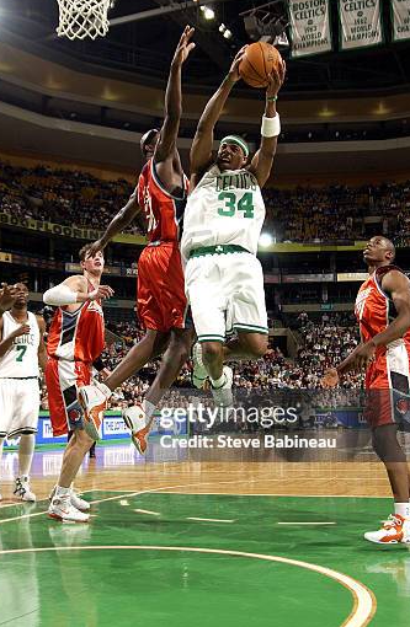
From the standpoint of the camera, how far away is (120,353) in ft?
94.7

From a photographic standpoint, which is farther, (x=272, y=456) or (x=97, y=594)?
(x=272, y=456)

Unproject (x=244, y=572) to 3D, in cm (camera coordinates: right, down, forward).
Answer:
(23, 153, 436)

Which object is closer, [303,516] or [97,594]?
[97,594]

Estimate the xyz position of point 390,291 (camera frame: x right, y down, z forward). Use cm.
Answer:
(143, -17, 560)

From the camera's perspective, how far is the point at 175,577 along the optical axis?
13.9 feet

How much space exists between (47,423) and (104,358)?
846 centimetres

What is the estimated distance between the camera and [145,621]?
3299 mm

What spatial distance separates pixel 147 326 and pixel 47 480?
5928 millimetres

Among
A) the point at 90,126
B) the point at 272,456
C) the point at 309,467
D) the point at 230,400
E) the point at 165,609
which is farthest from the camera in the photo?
the point at 90,126

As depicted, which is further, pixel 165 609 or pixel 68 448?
pixel 68 448

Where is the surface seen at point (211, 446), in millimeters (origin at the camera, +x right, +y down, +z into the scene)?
(155, 3341, 18346)

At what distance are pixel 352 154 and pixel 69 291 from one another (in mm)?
31019

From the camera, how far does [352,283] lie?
36.9 meters

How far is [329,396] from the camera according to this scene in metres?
18.9

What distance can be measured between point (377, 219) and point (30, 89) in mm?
17690

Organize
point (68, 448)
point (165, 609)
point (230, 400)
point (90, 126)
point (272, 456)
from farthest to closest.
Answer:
1. point (90, 126)
2. point (272, 456)
3. point (68, 448)
4. point (230, 400)
5. point (165, 609)

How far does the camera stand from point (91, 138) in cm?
3179

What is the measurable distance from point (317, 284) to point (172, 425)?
19626 millimetres

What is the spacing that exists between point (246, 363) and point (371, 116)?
567 inches

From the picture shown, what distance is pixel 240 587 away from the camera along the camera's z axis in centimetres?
397

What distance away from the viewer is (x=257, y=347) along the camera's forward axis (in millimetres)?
5042

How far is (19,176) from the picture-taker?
32.7 metres
